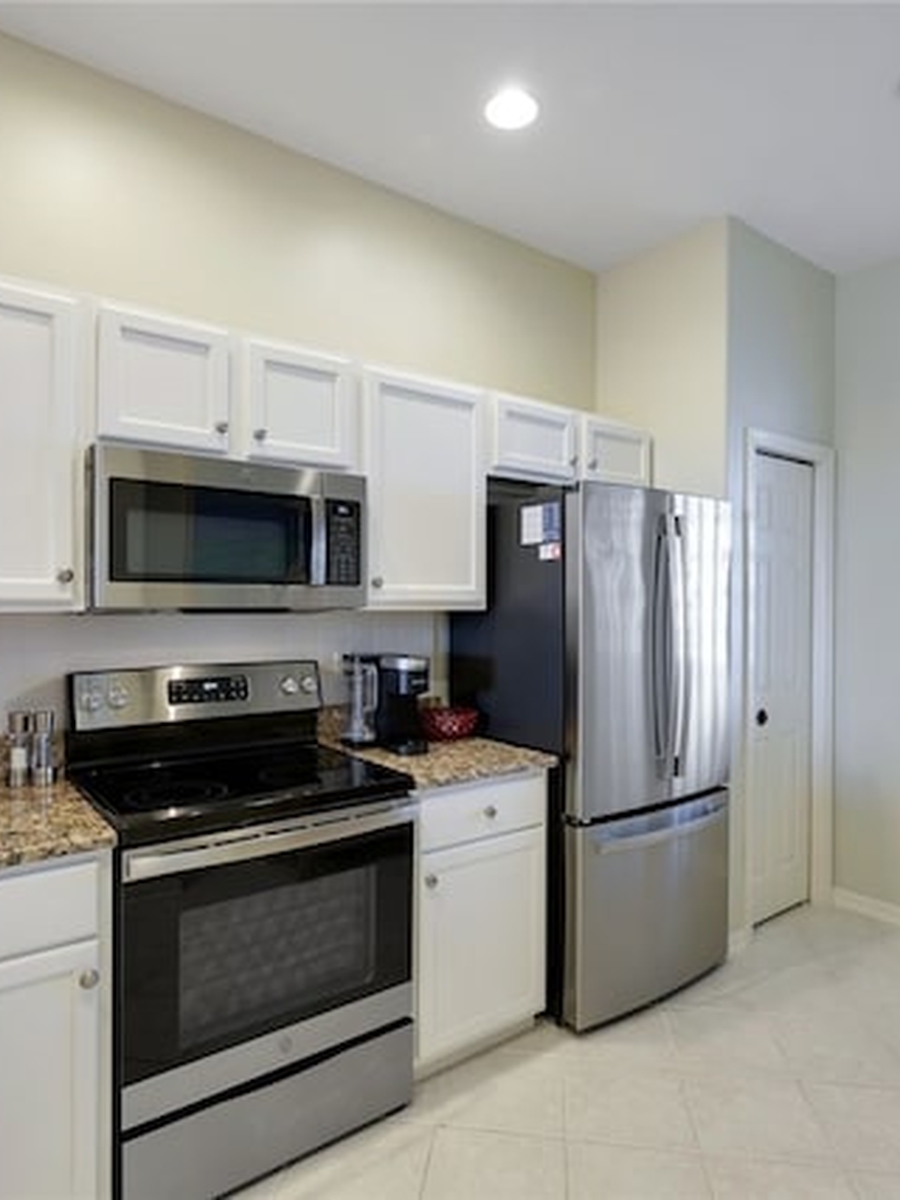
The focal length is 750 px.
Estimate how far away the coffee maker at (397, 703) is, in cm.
254.3
